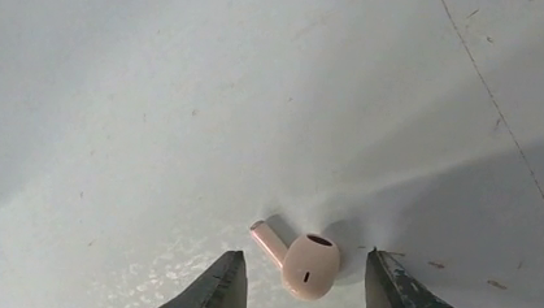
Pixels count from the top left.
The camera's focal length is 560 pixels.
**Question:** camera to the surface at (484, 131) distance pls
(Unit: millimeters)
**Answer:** Around 127 mm.

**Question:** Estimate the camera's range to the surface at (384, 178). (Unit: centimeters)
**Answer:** 14.4 cm.

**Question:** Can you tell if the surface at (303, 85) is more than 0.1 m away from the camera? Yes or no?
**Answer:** Yes

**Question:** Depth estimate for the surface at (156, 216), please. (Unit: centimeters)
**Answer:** 20.1 cm, roughly.

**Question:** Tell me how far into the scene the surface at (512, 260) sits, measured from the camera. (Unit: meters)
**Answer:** 0.126 m.

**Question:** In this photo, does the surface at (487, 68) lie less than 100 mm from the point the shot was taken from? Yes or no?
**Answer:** No

